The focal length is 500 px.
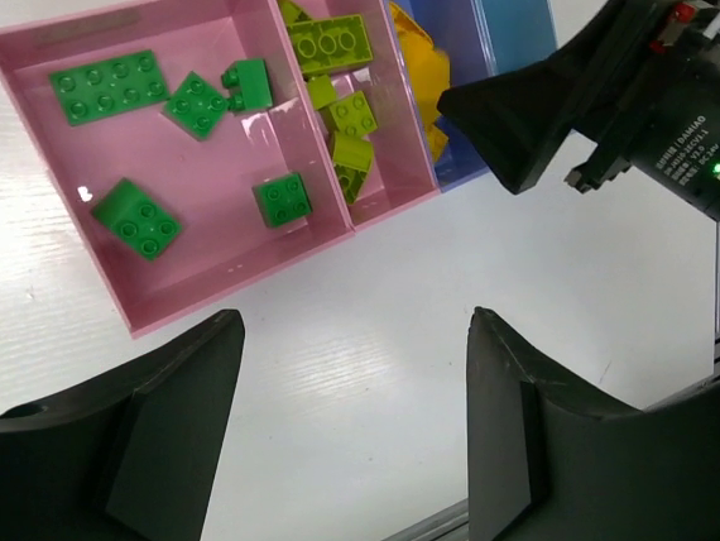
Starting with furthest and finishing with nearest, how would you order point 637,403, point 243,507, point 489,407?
point 637,403, point 243,507, point 489,407

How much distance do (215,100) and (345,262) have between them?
0.16 meters

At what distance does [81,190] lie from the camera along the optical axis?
1.031ft

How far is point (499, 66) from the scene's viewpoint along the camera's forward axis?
0.45 metres

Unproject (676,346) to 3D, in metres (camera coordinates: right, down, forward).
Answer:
(0.411, 0.099, 0.644)

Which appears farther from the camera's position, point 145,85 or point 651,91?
point 145,85

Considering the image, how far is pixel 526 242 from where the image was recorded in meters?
0.50

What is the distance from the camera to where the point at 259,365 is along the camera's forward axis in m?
0.39

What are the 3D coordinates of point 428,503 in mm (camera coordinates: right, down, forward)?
(67, 228, 486)

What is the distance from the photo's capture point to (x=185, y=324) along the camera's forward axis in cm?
35.9

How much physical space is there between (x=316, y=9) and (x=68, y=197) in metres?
0.23

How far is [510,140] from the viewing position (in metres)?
0.26

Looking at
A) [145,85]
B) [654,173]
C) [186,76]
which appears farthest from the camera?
[186,76]

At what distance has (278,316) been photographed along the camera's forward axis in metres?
0.39

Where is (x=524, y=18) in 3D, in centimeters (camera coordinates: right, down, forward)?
(13.6, -20.8, 40.6)

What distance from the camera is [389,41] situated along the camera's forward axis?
329mm

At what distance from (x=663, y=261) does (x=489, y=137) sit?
455 millimetres

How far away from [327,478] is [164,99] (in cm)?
32.8

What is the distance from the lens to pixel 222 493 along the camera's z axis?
0.39 m

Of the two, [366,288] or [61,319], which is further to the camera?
[366,288]

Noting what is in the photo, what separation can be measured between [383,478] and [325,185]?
11.13 inches

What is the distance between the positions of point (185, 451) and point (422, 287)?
35.8 cm

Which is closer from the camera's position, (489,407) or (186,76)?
(489,407)
